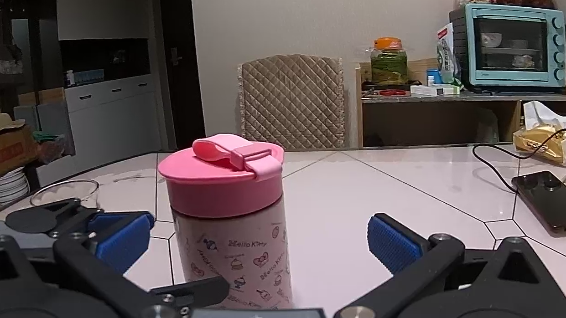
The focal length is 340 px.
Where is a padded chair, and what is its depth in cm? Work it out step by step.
Location: (293, 103)
Endpoints: (239, 104), (345, 101)
Apparent size = √((345 − 239)² + (104 − 101)²) = 106 px
True size ≈ 41.8 cm
Distance = focal length × true size ÷ apparent size = 340 × 41.8 ÷ 106 = 134.1 cm
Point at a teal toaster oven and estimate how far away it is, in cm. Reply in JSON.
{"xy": [512, 50], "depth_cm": 92.5}
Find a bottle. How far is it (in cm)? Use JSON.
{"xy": [236, 239], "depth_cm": 20.6}
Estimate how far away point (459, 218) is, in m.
0.35
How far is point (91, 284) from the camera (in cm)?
6.3
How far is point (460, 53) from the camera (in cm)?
101.5
